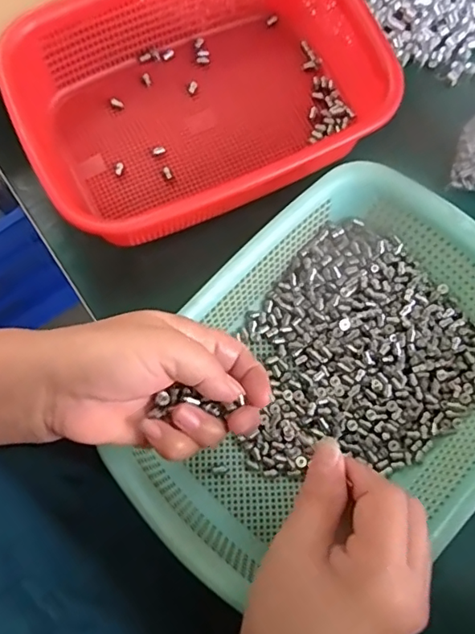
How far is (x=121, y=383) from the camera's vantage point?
274mm

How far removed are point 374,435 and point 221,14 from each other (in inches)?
15.72

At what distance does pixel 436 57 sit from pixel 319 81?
0.12 meters

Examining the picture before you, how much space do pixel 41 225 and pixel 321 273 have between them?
24.5 cm

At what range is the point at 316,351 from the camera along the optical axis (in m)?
0.42

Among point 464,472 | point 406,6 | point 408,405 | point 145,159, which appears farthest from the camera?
point 406,6

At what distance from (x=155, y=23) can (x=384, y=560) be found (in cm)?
46.8

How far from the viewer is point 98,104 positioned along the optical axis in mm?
481

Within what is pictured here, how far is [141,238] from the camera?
0.45 meters

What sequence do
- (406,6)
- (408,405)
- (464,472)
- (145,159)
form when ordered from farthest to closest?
(406,6)
(145,159)
(408,405)
(464,472)

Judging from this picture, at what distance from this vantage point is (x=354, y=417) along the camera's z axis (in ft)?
1.34

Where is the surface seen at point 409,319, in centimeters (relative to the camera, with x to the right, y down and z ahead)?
(13.4, 0.3, 42.1)

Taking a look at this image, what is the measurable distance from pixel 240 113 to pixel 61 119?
0.16m

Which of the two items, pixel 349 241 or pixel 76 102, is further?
pixel 76 102

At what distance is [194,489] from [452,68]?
44.8 centimetres

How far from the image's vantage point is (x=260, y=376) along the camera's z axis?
1.063 feet

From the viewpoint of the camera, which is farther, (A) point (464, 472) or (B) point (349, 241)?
(B) point (349, 241)

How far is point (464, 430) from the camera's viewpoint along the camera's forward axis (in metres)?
0.40

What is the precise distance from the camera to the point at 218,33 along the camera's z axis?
51.7cm

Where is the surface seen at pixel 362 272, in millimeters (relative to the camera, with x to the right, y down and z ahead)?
(99, -34, 427)

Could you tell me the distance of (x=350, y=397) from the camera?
41.1 centimetres

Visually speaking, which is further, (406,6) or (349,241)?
(406,6)

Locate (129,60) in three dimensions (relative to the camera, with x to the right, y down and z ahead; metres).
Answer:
(-0.098, -0.232, 0.502)
